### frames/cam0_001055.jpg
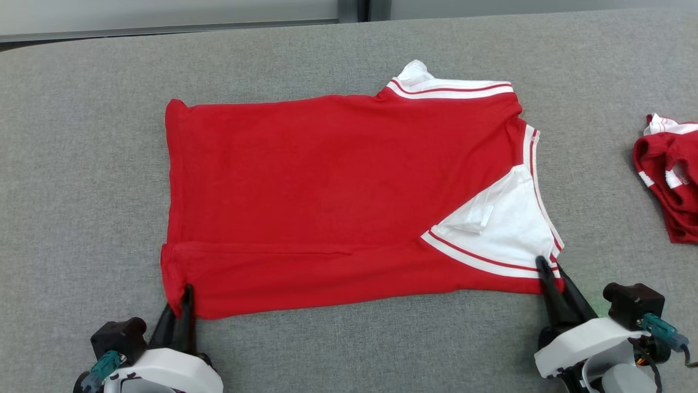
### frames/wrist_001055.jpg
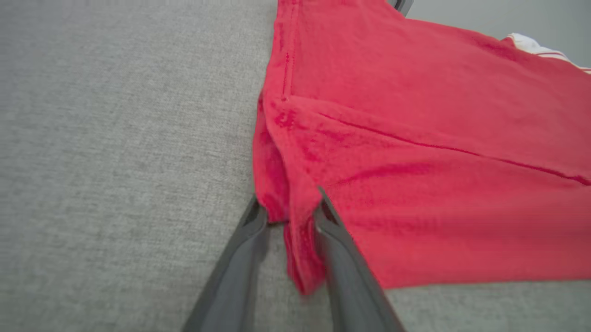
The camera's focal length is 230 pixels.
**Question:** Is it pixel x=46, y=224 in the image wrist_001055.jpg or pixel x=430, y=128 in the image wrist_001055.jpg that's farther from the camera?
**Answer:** pixel x=430, y=128 in the image wrist_001055.jpg

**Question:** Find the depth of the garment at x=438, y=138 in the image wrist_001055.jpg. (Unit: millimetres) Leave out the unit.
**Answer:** 132

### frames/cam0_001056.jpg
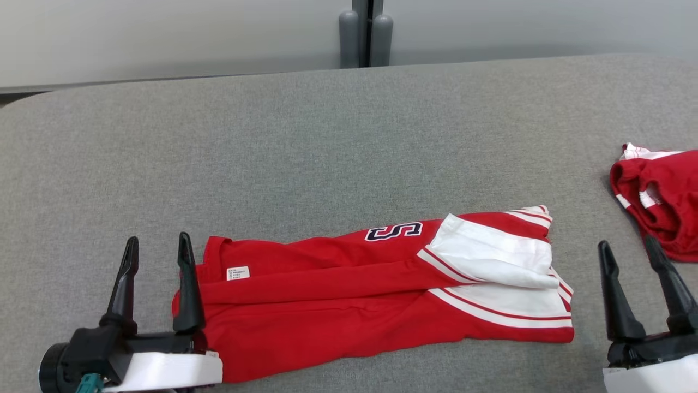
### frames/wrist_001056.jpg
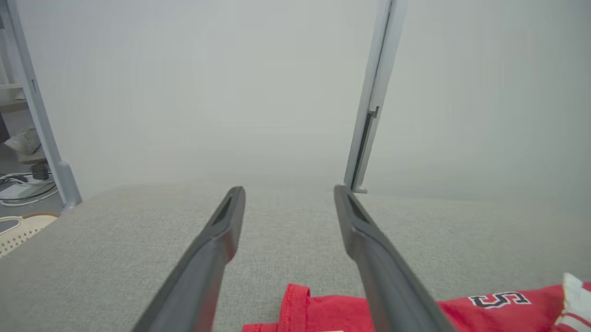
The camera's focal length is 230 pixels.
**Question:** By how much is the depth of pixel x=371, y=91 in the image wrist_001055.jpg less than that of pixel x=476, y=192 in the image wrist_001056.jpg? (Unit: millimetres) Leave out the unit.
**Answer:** 633

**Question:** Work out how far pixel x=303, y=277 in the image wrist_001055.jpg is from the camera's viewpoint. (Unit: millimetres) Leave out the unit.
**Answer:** 82

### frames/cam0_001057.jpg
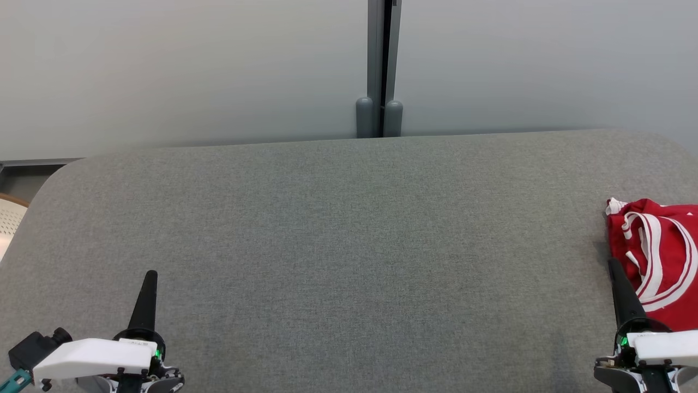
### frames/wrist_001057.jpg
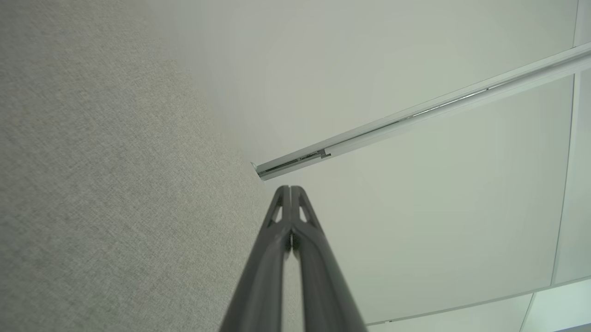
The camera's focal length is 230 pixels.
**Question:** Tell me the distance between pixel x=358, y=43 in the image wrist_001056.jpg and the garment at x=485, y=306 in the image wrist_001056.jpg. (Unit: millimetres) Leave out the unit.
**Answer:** 635

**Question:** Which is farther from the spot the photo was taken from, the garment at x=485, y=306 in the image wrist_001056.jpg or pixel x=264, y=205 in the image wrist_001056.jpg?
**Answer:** pixel x=264, y=205 in the image wrist_001056.jpg

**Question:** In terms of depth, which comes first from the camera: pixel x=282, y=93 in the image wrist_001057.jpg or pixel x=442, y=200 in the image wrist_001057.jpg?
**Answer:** pixel x=282, y=93 in the image wrist_001057.jpg

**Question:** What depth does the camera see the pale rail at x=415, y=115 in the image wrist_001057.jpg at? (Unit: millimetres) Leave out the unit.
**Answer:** 722

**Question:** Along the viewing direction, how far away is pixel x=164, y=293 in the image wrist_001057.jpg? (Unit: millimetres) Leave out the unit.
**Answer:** 183

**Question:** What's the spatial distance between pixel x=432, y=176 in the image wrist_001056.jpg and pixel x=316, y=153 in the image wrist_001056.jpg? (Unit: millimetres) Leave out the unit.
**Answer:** 404

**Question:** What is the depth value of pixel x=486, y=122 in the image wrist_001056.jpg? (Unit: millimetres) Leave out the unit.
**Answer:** 681

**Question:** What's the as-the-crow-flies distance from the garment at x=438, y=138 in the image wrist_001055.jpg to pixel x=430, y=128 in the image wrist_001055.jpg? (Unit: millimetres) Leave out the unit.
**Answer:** 11

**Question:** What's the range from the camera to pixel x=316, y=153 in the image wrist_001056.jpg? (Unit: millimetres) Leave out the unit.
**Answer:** 740

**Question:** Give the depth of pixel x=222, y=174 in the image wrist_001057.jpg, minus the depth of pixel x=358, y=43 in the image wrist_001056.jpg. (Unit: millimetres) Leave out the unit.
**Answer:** -280

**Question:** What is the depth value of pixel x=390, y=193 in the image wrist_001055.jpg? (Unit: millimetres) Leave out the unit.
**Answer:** 110

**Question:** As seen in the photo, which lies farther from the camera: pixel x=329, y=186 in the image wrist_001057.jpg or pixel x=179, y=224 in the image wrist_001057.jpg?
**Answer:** pixel x=329, y=186 in the image wrist_001057.jpg

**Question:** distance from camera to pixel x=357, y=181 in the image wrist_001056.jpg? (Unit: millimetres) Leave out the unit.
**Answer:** 779

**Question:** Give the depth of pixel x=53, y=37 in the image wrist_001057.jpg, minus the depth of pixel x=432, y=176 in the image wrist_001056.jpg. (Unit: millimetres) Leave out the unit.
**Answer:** -596

